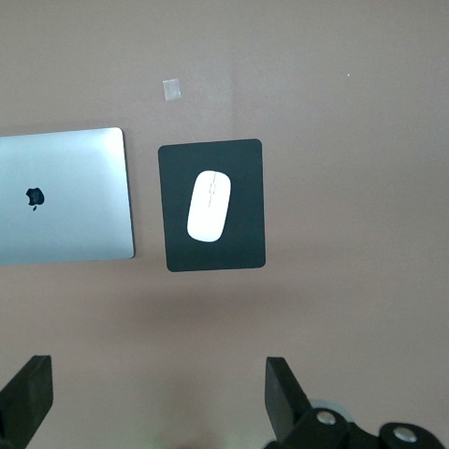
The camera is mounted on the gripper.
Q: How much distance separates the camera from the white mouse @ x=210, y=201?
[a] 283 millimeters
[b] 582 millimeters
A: b
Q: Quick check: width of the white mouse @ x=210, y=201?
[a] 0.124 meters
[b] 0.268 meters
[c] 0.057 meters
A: c
